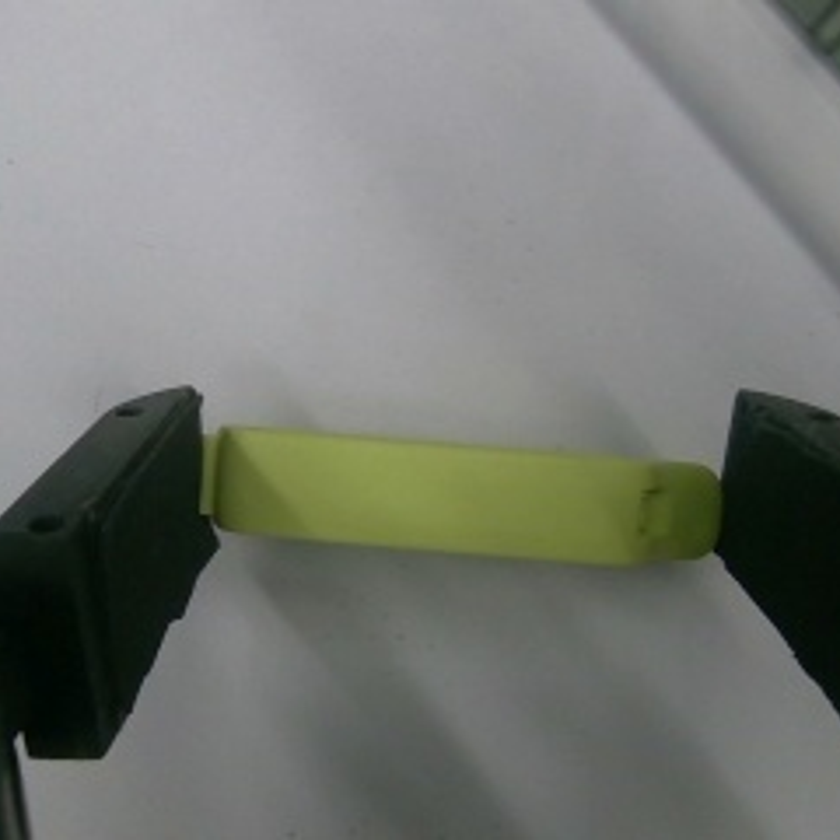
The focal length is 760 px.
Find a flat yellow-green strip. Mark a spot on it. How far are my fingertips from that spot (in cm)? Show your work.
Where the fingertips would meet: at (461, 464), depth ≈ 11.2 cm
Flat yellow-green strip: at (456, 502), depth ≈ 8.7 cm
Forward = object depth - fingertip depth = 8.7 - 11.2 = -2.5 cm
Right of the fingertips ≈ -0.2 cm
Down from the fingertips ≈ 0.3 cm
Straight-line distance = √(forward² + right² + down²) = √((-2.5)² + (-0.2)² + 0.3²) = 2.5 cm
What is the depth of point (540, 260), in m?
0.118
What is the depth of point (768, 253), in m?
0.117
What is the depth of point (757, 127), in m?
0.118
